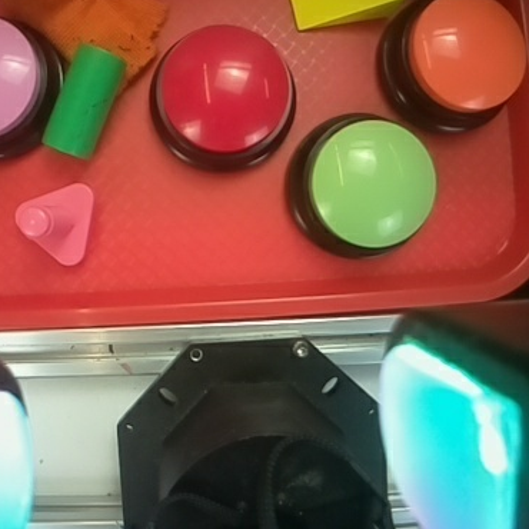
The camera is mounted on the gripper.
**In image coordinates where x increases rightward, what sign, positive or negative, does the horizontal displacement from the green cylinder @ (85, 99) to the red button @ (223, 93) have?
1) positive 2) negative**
1) positive

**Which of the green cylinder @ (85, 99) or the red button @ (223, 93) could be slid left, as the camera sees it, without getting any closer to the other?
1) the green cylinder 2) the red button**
1) the green cylinder

